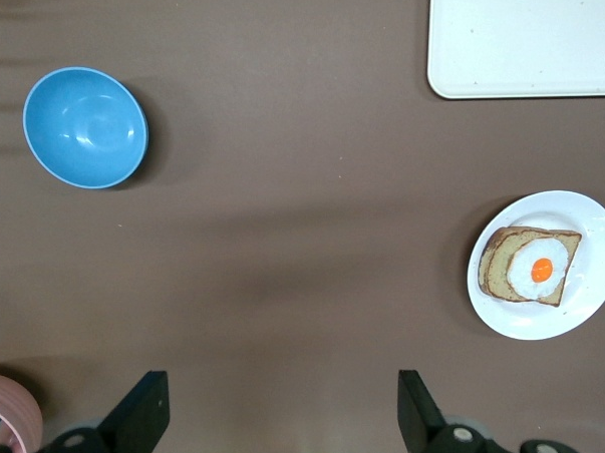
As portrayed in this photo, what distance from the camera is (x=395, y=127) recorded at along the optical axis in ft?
1.68

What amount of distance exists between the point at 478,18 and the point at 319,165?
0.27m

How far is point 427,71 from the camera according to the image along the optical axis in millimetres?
494

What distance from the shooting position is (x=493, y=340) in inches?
23.31

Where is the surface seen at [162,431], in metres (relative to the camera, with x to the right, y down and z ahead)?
(-0.051, 0.075, 0.141)

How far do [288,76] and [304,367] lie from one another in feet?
1.36

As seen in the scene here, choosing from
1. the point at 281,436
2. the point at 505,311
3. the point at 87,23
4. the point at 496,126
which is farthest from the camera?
the point at 281,436

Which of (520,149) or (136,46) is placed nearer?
(136,46)

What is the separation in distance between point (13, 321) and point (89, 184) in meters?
0.26

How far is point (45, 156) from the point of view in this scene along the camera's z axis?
45.6 cm

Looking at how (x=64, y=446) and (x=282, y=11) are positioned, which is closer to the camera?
(x=64, y=446)

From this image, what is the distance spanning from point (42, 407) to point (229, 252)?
0.38 meters

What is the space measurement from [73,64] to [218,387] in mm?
482

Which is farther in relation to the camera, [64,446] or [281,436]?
[281,436]

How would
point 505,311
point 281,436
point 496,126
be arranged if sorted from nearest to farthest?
point 496,126 < point 505,311 < point 281,436

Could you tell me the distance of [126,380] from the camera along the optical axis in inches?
22.88

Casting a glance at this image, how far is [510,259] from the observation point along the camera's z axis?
526 millimetres

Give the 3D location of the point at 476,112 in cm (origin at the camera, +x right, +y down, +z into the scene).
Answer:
(23.1, -15.1, 51.2)

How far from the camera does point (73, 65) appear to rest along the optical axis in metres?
0.48

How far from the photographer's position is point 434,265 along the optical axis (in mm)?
559

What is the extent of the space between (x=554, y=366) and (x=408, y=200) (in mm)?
373

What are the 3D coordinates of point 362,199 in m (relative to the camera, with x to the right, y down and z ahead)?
(0.082, -0.036, 0.532)

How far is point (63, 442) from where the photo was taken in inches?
4.03
